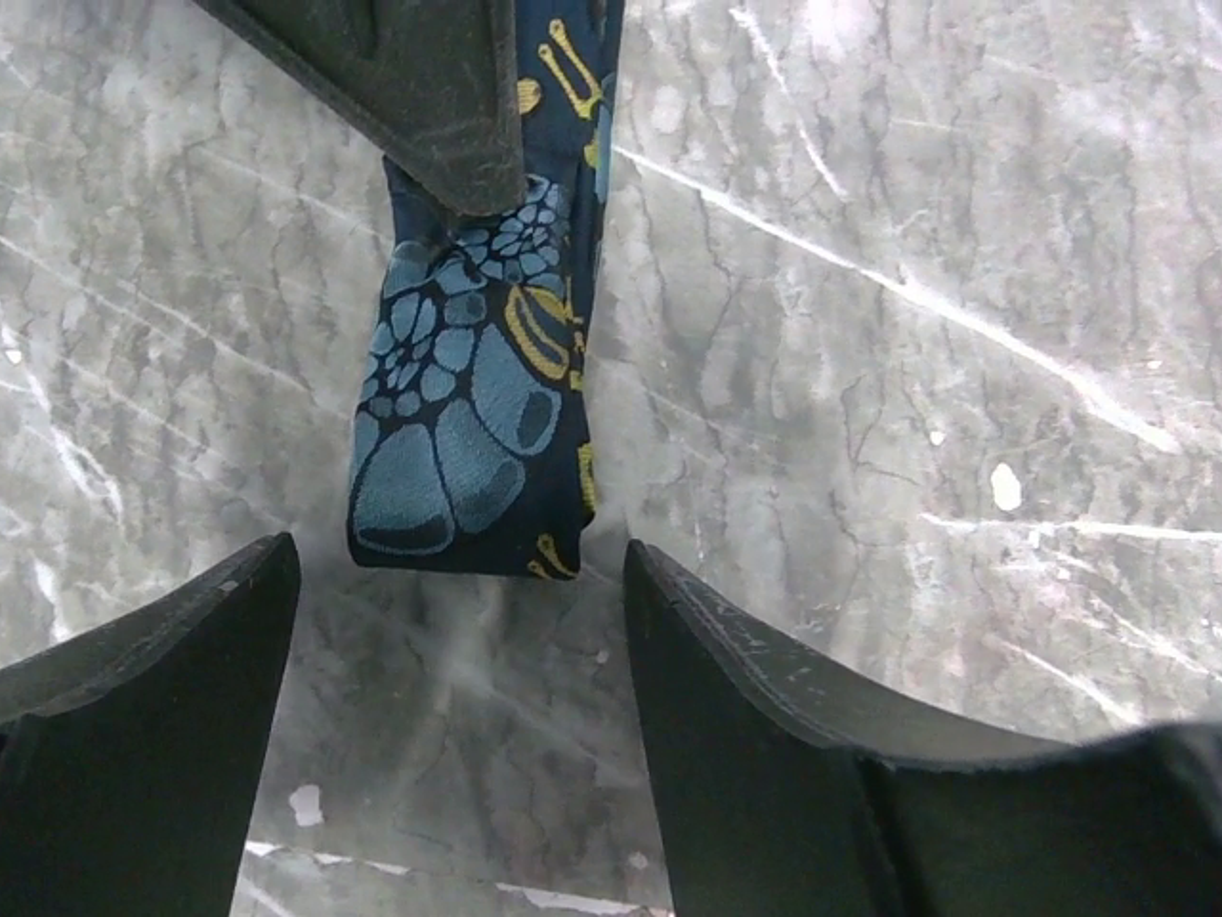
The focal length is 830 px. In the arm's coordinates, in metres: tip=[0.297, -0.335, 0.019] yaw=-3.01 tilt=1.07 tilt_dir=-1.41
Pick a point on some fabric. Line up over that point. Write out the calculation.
Fabric: pixel (468, 472)
Where the gripper would land: (458, 560)
Offset right in the picture ~ 0.005 m
Offset up in the picture ~ 0.010 m
Picture right, in the arm's axes = (cos(yaw), sin(yaw)) = (cos(-3.01), sin(-3.01)) = (-0.991, -0.131)
Picture up, in the arm's axes = (-sin(yaw), cos(yaw)) = (0.131, -0.991)
Move = offset right * picture right + offset up * picture up = 0.005 * (-0.991, -0.131) + 0.010 * (0.131, -0.991) = (-0.004, -0.011) m
Goal = tip + move = (0.297, -0.335) + (-0.004, -0.011) = (0.293, -0.346) m
Distance to move = sqrt((-0.004)**2 + (-0.011)**2) = 0.012 m
Lined up before moving (within 0.02 m)? 0.012 < 0.02, so yes
